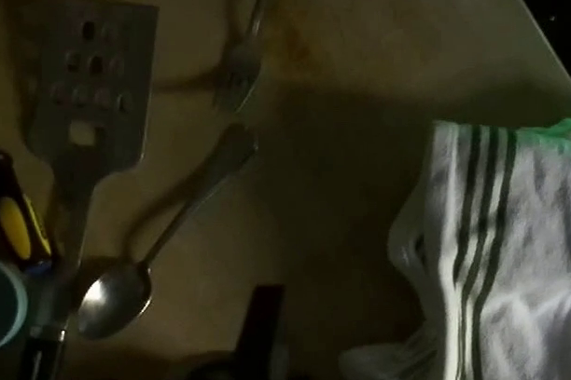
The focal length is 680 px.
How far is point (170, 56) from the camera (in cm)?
52.7
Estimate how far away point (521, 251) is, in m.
0.450
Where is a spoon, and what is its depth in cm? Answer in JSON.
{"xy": [115, 302], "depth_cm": 51.1}
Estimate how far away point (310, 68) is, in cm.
52.3
